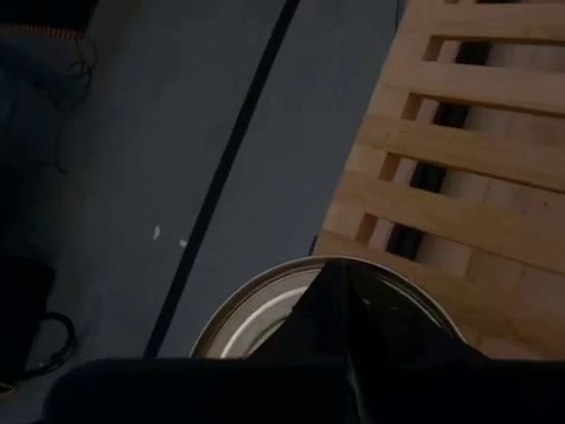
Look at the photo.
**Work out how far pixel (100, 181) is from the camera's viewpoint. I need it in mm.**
1788 millimeters.

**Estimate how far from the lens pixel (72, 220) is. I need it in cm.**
179.8 centimeters.

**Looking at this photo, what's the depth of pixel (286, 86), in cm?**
140.6 centimeters.

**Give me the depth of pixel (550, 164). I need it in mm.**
118 millimeters.

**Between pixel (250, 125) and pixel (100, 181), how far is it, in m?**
0.797 meters.

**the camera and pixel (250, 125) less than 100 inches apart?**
Yep.

